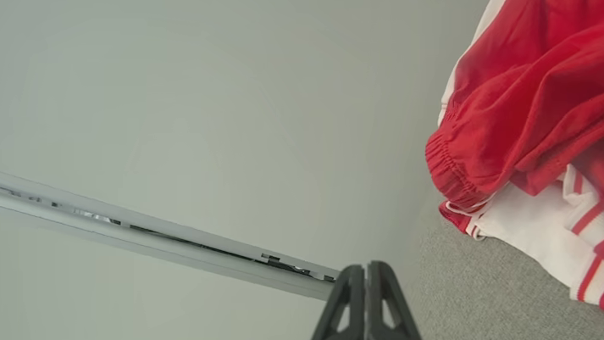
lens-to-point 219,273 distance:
30.1in
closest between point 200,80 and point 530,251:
Point 530,251
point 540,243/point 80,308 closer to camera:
Point 540,243
